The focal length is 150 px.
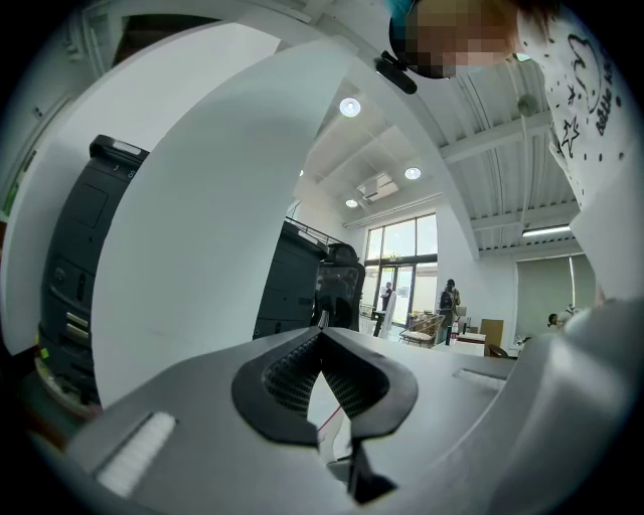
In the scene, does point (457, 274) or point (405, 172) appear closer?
point (457, 274)

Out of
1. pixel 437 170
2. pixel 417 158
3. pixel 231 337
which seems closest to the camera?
pixel 231 337

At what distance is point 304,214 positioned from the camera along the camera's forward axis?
6689 mm

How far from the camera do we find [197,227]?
0.453 ft

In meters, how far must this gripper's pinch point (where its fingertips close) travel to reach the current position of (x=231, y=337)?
0.127

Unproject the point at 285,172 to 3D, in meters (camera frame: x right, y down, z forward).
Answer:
(-0.052, -0.119, 0.204)

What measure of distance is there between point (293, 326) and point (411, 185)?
6.782 metres

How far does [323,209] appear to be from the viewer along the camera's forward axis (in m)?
7.116

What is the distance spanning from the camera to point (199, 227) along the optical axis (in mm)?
139

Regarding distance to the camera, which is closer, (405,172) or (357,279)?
(357,279)

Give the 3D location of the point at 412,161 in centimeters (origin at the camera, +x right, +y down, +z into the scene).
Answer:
(321.1, -324.1, 439.4)

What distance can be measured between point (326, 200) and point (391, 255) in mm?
3992

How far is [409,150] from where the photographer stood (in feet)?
13.275

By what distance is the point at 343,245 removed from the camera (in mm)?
1128

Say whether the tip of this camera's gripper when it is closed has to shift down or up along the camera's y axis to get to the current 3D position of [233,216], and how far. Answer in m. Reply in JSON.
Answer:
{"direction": "up", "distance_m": 0.096}

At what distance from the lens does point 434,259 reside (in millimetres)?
4655

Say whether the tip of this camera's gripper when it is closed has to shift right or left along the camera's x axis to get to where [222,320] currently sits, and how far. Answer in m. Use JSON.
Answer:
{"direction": "left", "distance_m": 0.119}

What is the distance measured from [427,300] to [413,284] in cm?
79.4

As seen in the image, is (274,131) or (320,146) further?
(320,146)

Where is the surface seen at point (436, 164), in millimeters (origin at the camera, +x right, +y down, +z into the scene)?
(1319, -1018, 1340)

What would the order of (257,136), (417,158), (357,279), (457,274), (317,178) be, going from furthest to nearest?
(317,178)
(417,158)
(457,274)
(357,279)
(257,136)

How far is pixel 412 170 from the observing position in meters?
4.307

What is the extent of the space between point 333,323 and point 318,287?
0.305 m

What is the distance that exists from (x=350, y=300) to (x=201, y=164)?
1027 mm

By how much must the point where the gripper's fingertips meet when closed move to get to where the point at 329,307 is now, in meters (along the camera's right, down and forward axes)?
(0.055, 0.348, 0.969)

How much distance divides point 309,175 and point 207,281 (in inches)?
290.28

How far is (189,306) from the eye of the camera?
0.127 m
